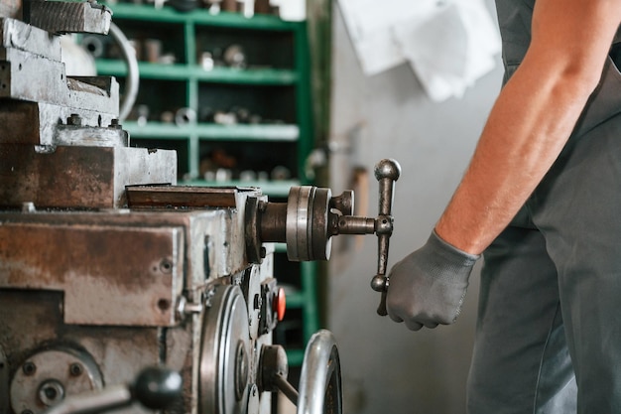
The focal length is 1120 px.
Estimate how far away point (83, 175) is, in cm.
122.9
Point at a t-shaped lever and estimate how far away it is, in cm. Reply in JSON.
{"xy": [323, 222], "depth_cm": 131.8}
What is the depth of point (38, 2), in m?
1.330
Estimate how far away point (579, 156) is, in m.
1.294
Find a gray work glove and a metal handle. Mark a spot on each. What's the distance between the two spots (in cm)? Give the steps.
Gray work glove: pixel (429, 285), depth ≈ 130.7 cm
Metal handle: pixel (383, 224), depth ≈ 130.5 cm
Offset in the image plane ≈ 8.8 cm
Depth offset = 130.7 − 130.5 = 0.2 cm
Straight-line distance = √(offset in the image plane² + depth offset²) = √(8.8² + 0.2²) = 8.8 cm
